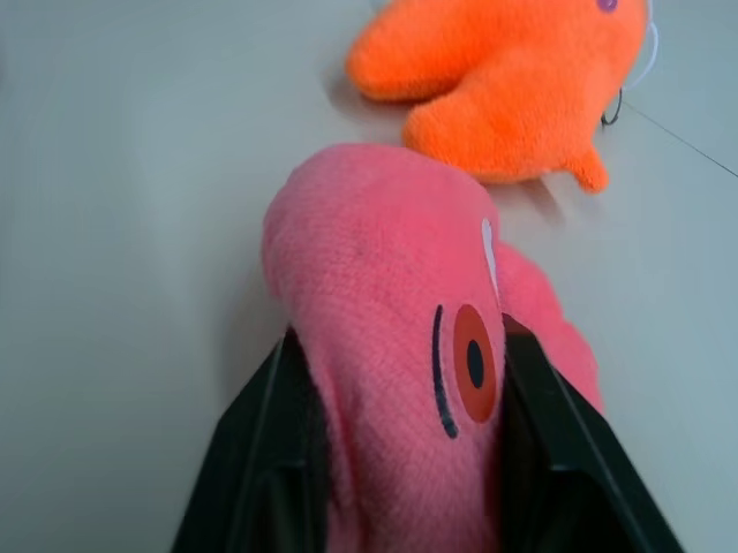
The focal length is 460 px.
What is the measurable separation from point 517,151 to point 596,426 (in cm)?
11.2

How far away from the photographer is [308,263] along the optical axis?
0.225ft

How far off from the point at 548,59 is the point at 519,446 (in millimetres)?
141

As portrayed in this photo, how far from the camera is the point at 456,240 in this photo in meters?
0.076

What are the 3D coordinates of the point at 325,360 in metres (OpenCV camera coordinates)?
(-0.005, 0.012, 0.063)

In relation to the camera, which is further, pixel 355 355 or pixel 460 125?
pixel 460 125

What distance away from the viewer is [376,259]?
6.5 cm

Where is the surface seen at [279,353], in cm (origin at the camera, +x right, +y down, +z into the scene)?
(-1.3, 1.2, 7.3)

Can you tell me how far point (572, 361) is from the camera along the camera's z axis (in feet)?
0.370

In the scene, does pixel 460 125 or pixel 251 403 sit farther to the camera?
pixel 460 125

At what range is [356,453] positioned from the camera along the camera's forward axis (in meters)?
0.060

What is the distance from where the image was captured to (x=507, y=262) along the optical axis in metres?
0.115

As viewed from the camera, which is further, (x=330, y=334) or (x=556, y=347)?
(x=556, y=347)

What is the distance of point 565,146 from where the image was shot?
0.504 feet

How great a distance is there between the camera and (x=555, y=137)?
0.152 meters

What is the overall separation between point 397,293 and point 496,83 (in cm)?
12.2

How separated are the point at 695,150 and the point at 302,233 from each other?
0.753ft
